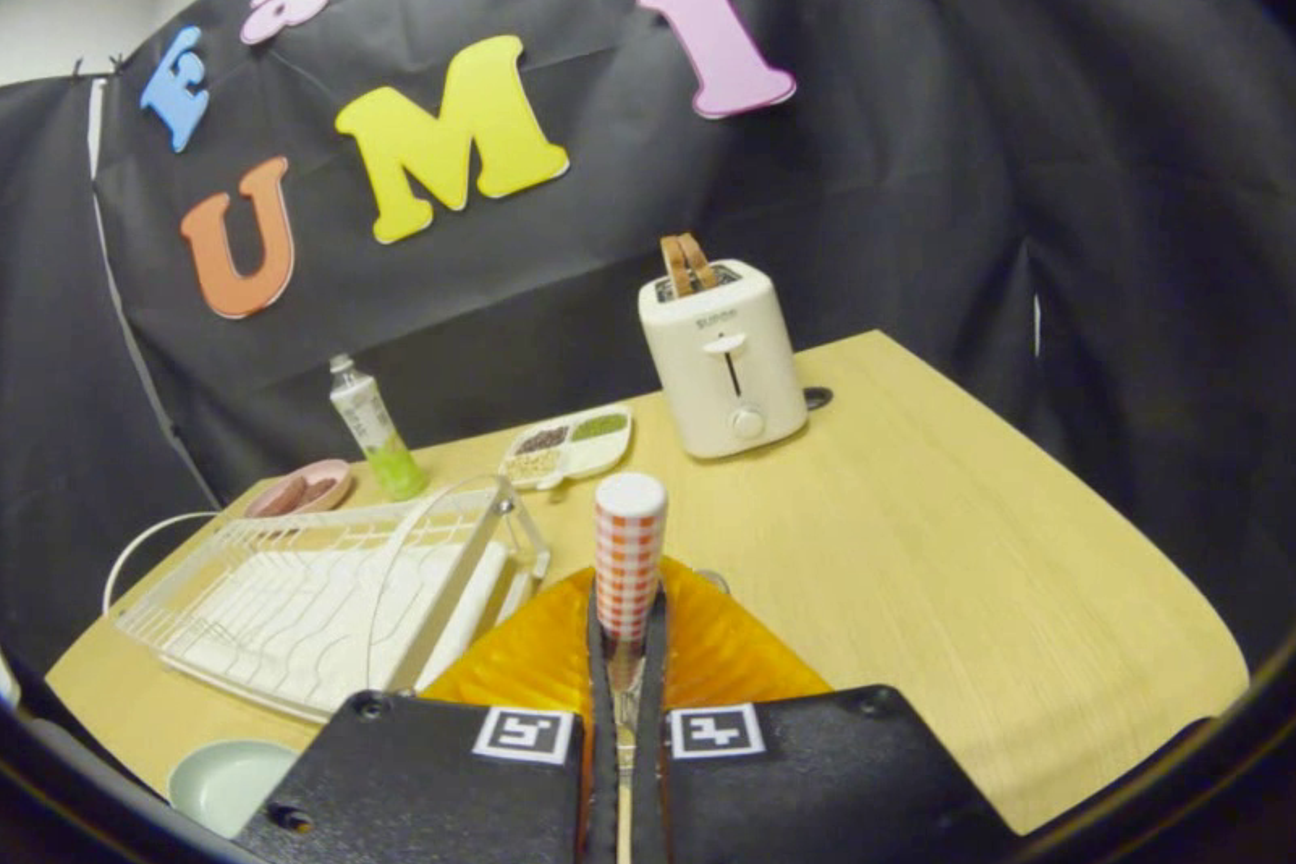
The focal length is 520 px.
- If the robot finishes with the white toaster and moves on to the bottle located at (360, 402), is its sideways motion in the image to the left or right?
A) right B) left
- B
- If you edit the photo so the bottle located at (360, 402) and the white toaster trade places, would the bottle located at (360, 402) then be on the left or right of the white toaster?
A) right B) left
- A
